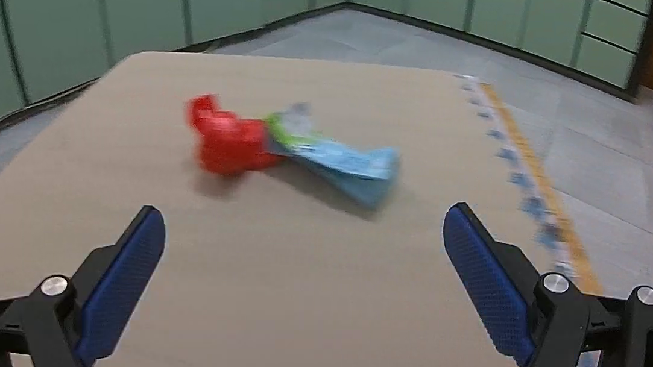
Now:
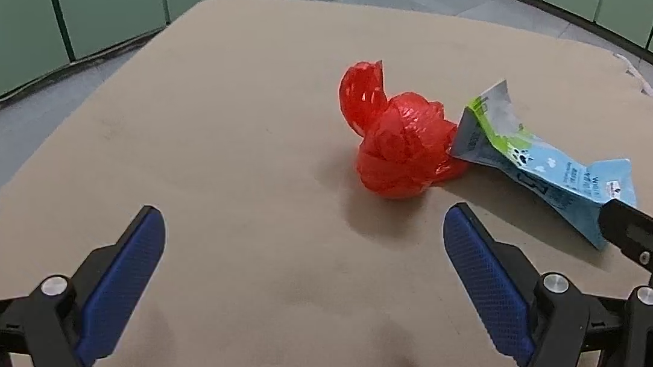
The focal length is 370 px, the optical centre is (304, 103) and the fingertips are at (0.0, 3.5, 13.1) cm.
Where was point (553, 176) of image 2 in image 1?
[330, 160]
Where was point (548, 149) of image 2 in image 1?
[333, 144]
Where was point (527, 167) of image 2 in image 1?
[310, 155]
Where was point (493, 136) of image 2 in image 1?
[284, 136]
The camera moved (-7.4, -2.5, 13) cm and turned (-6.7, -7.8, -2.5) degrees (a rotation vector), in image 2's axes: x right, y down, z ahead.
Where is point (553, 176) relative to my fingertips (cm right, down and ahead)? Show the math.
Same point in image 1: (330, 160)
Lens distortion: too large to triangulate
Depth ~ 15.9 cm
Right of the camera ~ 13.0 cm
Down from the camera ~ 3.8 cm
Offset = (right, down, depth) - fingertips = (13.0, 3.8, 15.9) - (0.0, 3.5, 13.1) = (13.0, 0.3, 2.8) cm
Between the fingers? no
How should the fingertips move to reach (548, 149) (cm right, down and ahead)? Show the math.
Same point in image 1: (333, 144)
Lens distortion: too large to triangulate
Depth ~ 18.3 cm
Right of the camera ~ 14.4 cm
Down from the camera ~ 2.7 cm
Offset = (right, down, depth) - fingertips = (14.4, 2.7, 18.3) - (0.0, 3.5, 13.1) = (14.4, -0.8, 5.2) cm
Between the fingers? no
